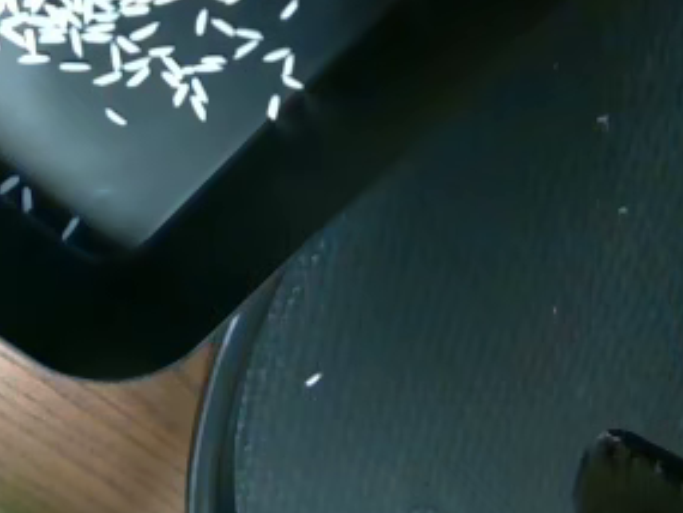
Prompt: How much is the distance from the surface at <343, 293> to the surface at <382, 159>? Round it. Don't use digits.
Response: five centimetres

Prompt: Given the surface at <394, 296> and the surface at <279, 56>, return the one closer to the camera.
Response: the surface at <279, 56>

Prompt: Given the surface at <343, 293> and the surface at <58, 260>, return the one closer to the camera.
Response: the surface at <58, 260>

